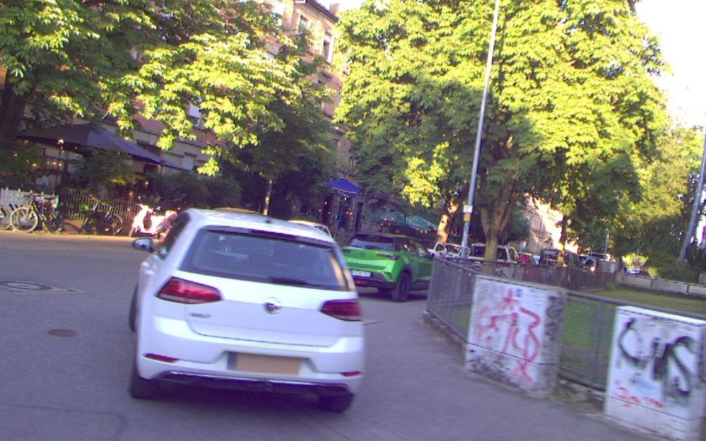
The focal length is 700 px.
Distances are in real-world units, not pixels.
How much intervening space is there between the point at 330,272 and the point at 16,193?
18024 millimetres

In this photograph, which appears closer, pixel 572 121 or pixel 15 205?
pixel 572 121

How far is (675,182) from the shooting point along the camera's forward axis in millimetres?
58472

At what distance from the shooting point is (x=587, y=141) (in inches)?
709

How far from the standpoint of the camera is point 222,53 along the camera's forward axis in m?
18.6

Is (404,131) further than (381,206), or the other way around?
(381,206)

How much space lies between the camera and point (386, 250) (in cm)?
1610

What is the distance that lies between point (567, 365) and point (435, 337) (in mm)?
2672

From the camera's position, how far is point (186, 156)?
37638mm

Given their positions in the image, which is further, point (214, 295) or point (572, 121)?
point (572, 121)

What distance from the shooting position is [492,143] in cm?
2061

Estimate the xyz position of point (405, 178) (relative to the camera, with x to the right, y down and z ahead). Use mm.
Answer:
(3023, -2297, 39527)

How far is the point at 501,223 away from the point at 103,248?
39.4 ft

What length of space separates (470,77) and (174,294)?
15732 millimetres

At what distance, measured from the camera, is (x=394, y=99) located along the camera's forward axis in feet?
68.9

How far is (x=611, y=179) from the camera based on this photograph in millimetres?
19624

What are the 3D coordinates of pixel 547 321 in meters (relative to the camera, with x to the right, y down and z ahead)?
(2.04, 1.02, 7.21)

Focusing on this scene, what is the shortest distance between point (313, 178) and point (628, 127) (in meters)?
16.1

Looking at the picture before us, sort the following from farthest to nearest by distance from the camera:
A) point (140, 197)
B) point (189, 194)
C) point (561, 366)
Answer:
point (189, 194) → point (140, 197) → point (561, 366)

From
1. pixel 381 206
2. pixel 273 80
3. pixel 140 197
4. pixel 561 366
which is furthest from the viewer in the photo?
pixel 381 206

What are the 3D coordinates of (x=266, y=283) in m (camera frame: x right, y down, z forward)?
(-0.64, 0.45, 5.22)

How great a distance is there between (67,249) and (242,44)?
7.39 metres

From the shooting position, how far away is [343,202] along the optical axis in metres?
53.0
